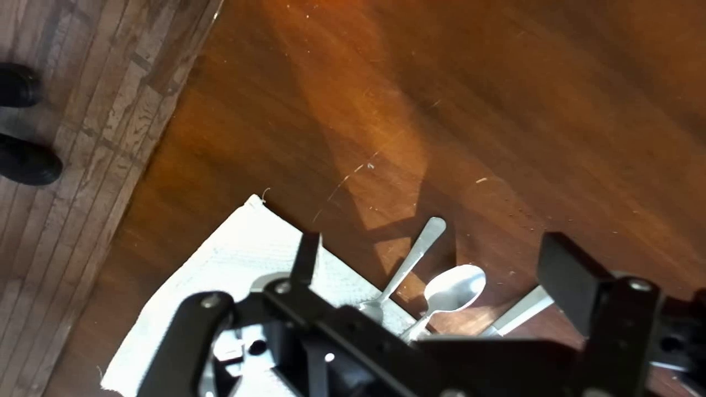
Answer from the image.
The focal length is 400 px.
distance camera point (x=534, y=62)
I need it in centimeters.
The camera is 24 centimeters from point (x=534, y=62).
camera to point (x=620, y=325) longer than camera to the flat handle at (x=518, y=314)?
No
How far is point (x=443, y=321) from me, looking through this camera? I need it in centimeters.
33 centimeters or so.
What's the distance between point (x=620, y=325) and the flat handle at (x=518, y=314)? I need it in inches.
roughly 9 inches
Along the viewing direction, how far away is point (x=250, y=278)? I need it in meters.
Looks like 0.33 meters.
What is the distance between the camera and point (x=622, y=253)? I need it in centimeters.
Its depth is about 28 centimeters.
